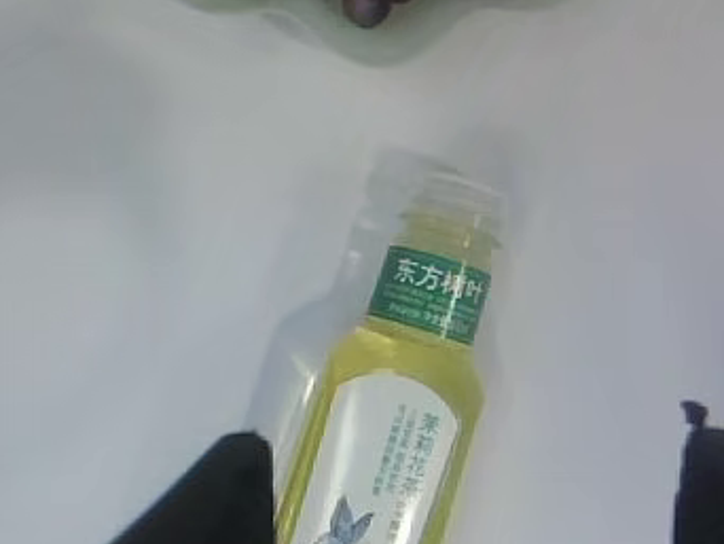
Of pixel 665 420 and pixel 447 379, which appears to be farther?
pixel 665 420

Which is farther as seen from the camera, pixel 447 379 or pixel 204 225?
pixel 204 225

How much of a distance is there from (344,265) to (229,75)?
9.0cm

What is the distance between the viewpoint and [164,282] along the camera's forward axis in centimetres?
41.8

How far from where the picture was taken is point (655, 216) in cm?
42.0

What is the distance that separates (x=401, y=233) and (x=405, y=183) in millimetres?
46

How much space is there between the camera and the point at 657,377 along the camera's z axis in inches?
16.35

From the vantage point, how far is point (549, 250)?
1.375 ft

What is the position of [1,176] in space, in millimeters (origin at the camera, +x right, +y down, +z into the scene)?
(-139, -37, 421)

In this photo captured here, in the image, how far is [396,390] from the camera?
1.167ft

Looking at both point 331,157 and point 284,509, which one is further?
point 331,157

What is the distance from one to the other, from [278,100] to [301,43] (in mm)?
26

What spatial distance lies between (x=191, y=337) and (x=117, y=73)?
11.0 cm

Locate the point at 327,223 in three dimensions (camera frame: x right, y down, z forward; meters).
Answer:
(-0.014, -0.020, 0.420)

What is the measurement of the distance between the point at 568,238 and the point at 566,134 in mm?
43

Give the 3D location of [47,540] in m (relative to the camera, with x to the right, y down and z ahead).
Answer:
(-0.117, 0.101, 0.411)

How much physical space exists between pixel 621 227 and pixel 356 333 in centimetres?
12.4

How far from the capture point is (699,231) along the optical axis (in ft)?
1.377

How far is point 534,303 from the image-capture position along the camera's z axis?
0.417 meters

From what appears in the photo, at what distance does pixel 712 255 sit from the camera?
0.419 metres

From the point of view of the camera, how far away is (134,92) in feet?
1.390
